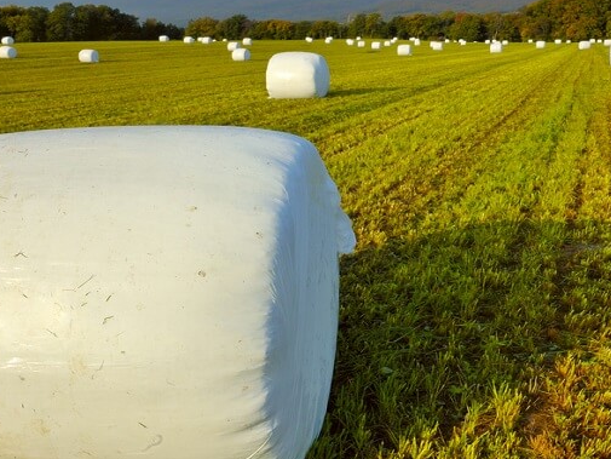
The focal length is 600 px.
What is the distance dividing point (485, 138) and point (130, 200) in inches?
420

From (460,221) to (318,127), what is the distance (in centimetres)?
705

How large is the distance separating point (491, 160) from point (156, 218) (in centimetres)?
858

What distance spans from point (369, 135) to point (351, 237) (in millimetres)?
8890

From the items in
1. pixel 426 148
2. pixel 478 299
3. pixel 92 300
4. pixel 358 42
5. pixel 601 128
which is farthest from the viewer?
pixel 358 42

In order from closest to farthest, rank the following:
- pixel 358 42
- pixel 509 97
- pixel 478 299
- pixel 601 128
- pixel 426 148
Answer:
1. pixel 478 299
2. pixel 426 148
3. pixel 601 128
4. pixel 509 97
5. pixel 358 42

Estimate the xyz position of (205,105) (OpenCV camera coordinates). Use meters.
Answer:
(-2.99, -3.68, 17.74)

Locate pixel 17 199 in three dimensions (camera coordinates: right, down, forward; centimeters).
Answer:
(-123, -13, 254)

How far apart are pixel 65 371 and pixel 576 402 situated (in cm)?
288

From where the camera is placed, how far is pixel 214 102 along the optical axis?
61.2 feet

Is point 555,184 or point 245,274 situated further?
point 555,184

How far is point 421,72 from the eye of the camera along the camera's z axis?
3131 centimetres

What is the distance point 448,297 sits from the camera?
5.01 meters

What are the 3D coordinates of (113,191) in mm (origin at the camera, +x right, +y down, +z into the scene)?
(-821, -161, 2540)

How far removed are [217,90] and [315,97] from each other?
19.3ft

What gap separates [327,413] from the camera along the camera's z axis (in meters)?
3.50

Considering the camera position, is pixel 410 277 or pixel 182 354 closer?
pixel 182 354

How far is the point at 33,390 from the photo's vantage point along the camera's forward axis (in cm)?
235

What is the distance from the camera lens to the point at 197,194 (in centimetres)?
254

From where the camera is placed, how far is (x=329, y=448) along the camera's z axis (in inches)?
125

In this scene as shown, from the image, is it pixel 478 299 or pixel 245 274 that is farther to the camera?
pixel 478 299

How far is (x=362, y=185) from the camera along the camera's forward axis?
28.2 ft

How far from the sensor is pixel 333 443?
3205 millimetres
